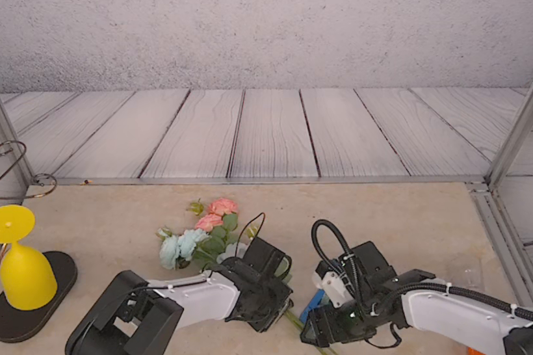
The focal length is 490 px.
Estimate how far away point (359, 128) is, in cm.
116.9
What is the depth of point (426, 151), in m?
1.219
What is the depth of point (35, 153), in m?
1.207
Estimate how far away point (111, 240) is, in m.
1.123
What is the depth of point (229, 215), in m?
1.108
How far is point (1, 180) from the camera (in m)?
0.809
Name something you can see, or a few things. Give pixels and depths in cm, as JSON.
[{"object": "yellow plastic goblet", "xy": [25, 276], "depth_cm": 76.8}]
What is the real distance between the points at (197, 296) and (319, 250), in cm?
30.6
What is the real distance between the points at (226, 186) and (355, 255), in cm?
55.6
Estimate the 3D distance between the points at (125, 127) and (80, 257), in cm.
31.8
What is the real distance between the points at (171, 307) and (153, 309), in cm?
2.1
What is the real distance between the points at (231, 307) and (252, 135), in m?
0.561
